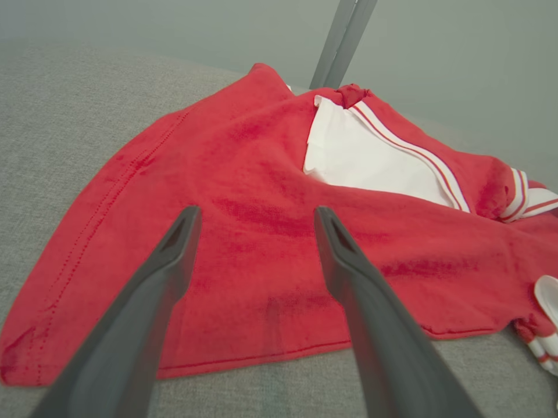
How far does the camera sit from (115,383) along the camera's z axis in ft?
0.174

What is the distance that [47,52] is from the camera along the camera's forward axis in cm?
28.0

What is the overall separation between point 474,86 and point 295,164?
74.6 centimetres

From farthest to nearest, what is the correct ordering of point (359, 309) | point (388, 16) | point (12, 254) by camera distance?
1. point (388, 16)
2. point (12, 254)
3. point (359, 309)

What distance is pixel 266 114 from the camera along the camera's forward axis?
9.31 inches

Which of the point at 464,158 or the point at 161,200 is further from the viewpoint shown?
the point at 464,158

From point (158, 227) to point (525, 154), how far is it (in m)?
0.527

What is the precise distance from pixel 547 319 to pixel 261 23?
648 mm

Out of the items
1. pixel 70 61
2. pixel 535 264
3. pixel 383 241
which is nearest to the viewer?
pixel 383 241

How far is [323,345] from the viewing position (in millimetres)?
146

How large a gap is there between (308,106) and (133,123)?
0.160m

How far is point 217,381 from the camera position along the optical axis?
12.5cm

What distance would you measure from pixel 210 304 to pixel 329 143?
17.0 centimetres

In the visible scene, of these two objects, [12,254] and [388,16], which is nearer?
[12,254]

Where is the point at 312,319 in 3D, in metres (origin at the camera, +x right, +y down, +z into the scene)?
(0.017, 0.058, 0.152)

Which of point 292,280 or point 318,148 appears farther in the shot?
point 318,148

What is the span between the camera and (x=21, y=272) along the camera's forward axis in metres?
0.125

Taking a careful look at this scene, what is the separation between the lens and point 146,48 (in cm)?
59.3

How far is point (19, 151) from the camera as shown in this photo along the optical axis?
169 mm

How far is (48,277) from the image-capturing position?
12.1cm

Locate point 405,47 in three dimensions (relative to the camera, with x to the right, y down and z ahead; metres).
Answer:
(0.285, -0.366, 0.653)

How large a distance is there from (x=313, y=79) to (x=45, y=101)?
0.593 meters

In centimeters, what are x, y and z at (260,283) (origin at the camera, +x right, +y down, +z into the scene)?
(-1.0, 4.0, 15.3)
